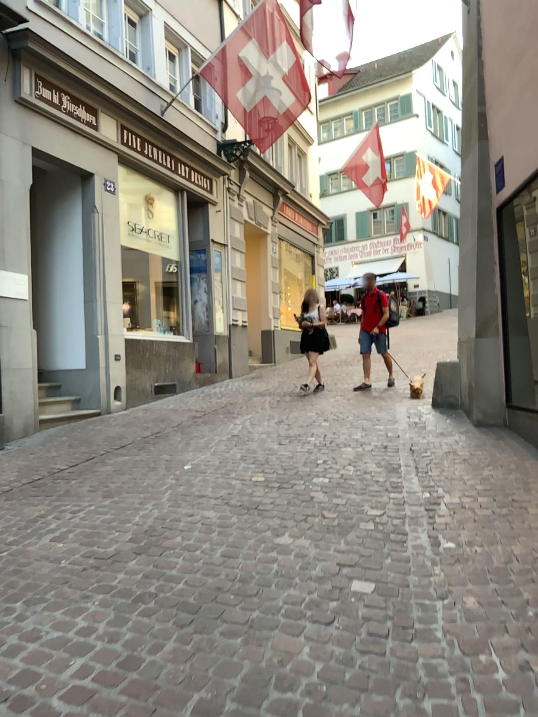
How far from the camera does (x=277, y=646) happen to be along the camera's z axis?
2188mm

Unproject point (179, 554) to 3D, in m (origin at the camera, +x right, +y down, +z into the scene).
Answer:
(-0.44, 1.01, 2.98)

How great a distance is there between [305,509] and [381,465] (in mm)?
1066

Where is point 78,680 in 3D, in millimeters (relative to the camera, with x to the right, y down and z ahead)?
(-624, 1088, 1982)

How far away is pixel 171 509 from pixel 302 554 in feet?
3.24

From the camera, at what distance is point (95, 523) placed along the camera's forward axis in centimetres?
342

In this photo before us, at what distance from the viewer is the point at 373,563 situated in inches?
113

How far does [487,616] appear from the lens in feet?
7.75

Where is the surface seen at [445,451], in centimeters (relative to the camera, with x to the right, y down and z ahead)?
(139, 79, 471)

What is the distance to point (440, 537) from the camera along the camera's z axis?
311cm

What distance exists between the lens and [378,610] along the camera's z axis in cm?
243

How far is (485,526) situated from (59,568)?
2186 millimetres

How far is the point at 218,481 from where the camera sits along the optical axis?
4.13m

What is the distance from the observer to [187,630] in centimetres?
229

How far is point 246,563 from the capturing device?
2877 millimetres
